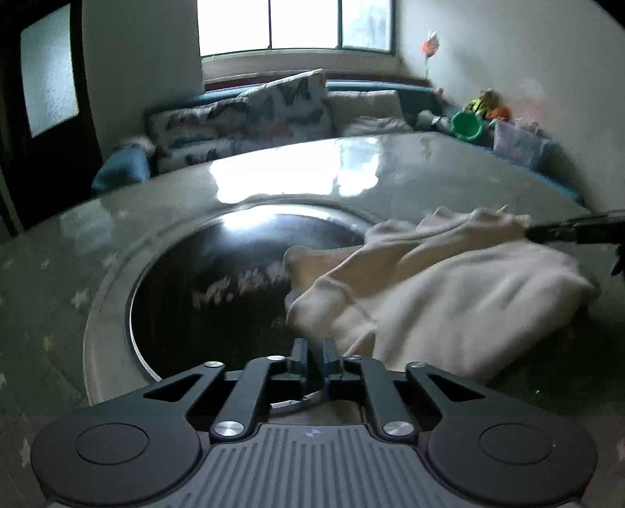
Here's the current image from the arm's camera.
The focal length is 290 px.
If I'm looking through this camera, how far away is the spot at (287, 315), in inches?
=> around 7.5 in
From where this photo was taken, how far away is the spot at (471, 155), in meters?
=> around 0.531 m
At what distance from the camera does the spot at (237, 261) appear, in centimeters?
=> around 26.0 cm
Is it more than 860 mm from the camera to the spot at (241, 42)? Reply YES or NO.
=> YES
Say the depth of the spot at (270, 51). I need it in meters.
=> around 1.953 m
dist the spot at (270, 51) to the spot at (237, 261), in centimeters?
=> around 258.7 cm
